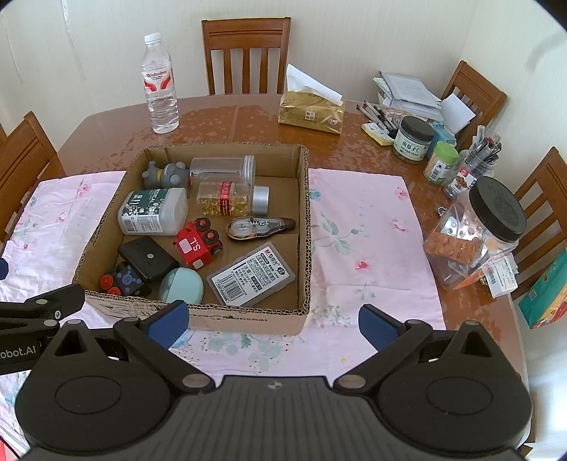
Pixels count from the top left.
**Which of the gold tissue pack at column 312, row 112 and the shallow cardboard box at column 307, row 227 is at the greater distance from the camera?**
The gold tissue pack

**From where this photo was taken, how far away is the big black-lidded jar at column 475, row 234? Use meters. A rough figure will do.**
0.28 meters

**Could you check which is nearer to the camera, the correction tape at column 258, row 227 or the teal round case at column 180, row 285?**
The teal round case

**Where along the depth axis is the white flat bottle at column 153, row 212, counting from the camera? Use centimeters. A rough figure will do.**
29 centimeters

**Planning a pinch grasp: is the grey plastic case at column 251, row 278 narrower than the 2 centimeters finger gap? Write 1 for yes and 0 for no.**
0

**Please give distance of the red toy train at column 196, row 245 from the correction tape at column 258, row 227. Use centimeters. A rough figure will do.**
8 centimeters

